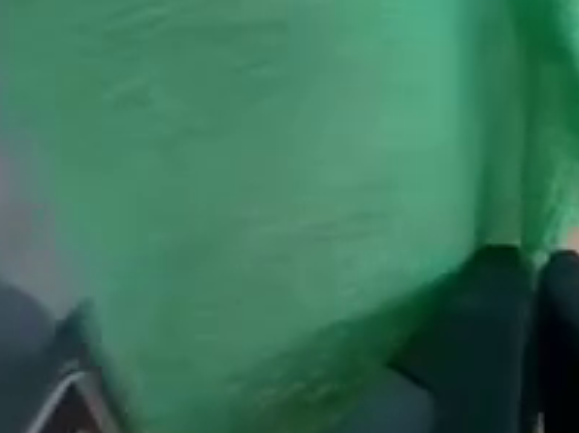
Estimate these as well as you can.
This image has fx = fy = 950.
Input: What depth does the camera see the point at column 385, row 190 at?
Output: 10.6 cm
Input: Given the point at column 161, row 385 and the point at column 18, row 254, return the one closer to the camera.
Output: the point at column 161, row 385
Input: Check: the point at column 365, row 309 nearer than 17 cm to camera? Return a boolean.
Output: true
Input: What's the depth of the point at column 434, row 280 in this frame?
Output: 10.9 cm
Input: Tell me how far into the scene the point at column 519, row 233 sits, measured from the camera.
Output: 11.4 cm
